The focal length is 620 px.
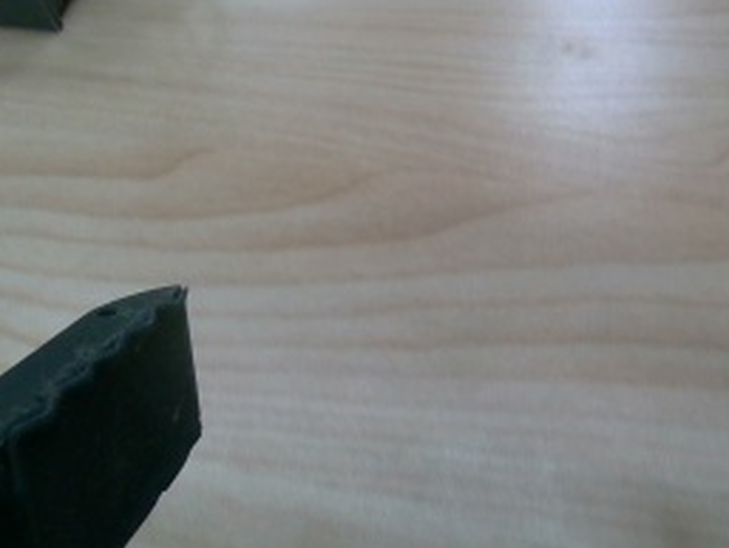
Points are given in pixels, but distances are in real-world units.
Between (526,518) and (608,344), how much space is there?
43mm

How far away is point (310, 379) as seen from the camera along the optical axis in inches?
5.59

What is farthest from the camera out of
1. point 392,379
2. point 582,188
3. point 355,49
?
point 355,49

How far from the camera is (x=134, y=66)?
0.216 meters

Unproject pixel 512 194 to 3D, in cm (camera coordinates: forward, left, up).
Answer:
(16.4, -4.0, 2.2)

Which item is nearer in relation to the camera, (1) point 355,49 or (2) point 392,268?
(2) point 392,268

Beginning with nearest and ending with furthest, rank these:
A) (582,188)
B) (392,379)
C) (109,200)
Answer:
(392,379) → (582,188) → (109,200)

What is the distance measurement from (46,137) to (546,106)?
0.152 m

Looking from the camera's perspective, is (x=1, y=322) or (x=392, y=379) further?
(x=1, y=322)

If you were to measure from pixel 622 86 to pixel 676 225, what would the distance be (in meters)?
0.056

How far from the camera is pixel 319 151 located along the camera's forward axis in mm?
182

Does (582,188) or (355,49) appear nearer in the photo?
(582,188)

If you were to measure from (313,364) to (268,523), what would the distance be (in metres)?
0.035

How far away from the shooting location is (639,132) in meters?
0.170

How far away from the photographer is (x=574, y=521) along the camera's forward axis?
11.7 centimetres

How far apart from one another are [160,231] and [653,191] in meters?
0.133

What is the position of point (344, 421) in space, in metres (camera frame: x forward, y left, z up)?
(0.135, 0.004, -0.032)

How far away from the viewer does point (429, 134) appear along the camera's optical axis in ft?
0.592

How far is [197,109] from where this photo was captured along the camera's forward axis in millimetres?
200

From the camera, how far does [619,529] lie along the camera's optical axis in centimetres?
11.5

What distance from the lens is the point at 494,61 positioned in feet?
0.643

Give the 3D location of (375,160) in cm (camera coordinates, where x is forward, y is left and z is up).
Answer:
(17.7, -0.4, 3.3)

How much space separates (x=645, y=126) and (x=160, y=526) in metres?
0.160
